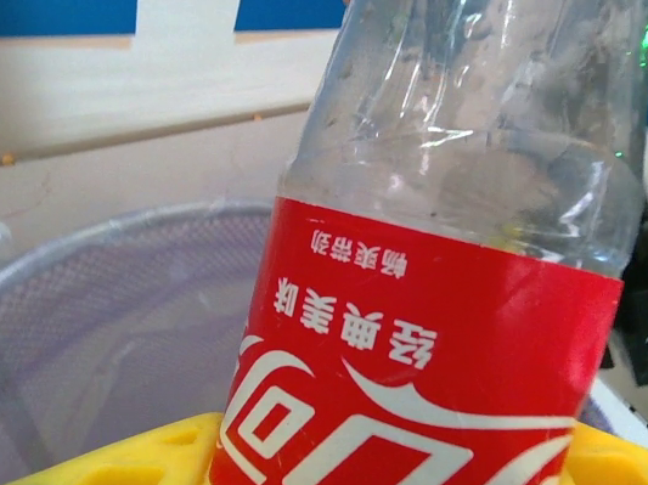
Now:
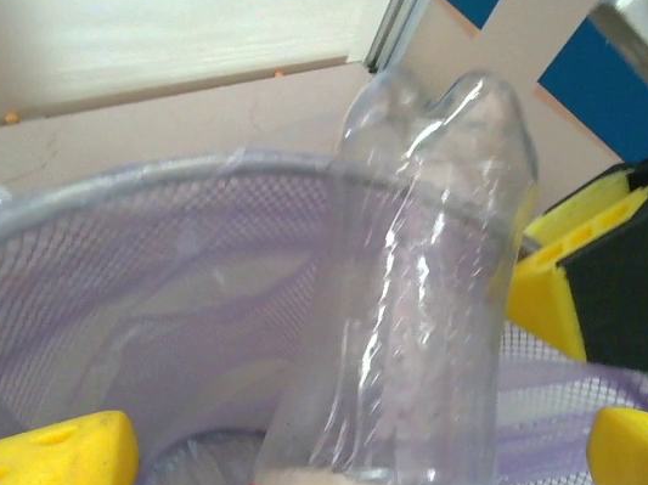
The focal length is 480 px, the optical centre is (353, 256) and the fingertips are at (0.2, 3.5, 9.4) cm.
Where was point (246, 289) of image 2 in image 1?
[226, 310]
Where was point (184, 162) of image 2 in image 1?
[177, 207]
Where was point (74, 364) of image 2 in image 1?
[77, 373]
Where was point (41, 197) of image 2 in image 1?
[70, 237]
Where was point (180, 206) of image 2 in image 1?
[173, 241]
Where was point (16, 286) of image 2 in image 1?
[45, 305]
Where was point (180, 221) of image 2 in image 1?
[173, 254]
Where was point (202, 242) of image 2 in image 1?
[190, 270]
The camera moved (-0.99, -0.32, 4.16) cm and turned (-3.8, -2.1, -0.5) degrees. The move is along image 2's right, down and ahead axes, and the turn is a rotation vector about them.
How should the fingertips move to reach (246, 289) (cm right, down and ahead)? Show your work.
Match in image 1: (226, 310)
Lens distortion: small
With the camera's turn undone = (226, 310) rotated by (3.8, 2.1, 0.5) degrees = (245, 277)
Shift in y = 277 - 289 = -12 px
Pixels from centre = 277 - 256 = 21 px
Depth = (focal length * move down - pixels from centre * move ahead) / shift = (480 * (-0.32) - 21 * 4.16) / (-12) = (-153.6 - 87.36) / (-12) = -240.96 / (-12) = 20.1 cm
Right of the camera = (x - centre x) * depth / focal length = (246 - 353) * 20.1 / 480 = -4.5 cm
Down from the camera = (y - centre y) * depth / focal length = (289 - 256) * 20.1 / 480 = 1.4 cm
From the fingertips = (right, down, depth) - fingertips = (-4.5, 1.4, 20.1) - (0.2, 3.5, 9.4) = (-4.7, -2.1, 10.7) cm
Is that point where the fingertips would close? no
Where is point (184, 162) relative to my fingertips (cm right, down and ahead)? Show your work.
Match in image 1: (177, 207)
Lens distortion: small
With the camera's turn undone = (177, 207) rotated by (3.8, 2.1, 0.5) degrees = (196, 174)
Shift in x = 196 - 184 = 12 px
Pixels from centre = 196 - 353 = -157 px
Depth = (focal length * move right - pixels from centre * move ahead) / shift = (480 * (-0.99) - (-157) * 4.16) / 12 = (-475.2 - (-653.12)) / 12 = 177.92 / 12 = 14.8 cm
Right of the camera = (x - centre x) * depth / focal length = (184 - 353) * 14.8 / 480 = -5.2 cm
Down from the camera = (y - centre y) * depth / focal length = (162 - 256) * 14.8 / 480 = -2.9 cm
From the fingertips = (right, down, depth) - fingertips = (-5.2, -2.9, 14.8) - (0.2, 3.5, 9.4) = (-5.4, -6.4, 5.4) cm
Is that point where the fingertips would close? no
